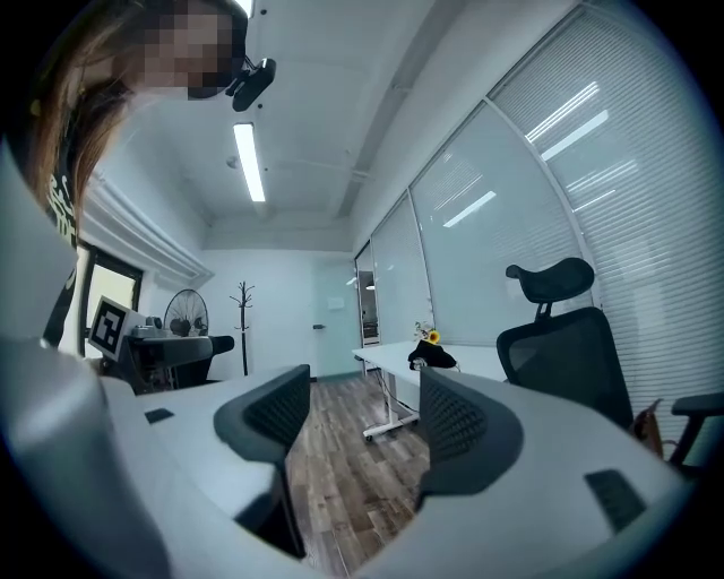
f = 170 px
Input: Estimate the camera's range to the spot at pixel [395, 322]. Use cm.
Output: Approximately 194.3 cm.
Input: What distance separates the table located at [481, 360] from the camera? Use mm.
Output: Approximately 672 mm.
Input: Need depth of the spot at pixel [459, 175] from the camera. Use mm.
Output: Approximately 1028 mm.
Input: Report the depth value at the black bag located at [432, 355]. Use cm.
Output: Approximately 72.1 cm.
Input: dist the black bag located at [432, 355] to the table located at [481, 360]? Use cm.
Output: Approximately 24.3 cm.
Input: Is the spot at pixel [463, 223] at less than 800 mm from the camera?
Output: No.
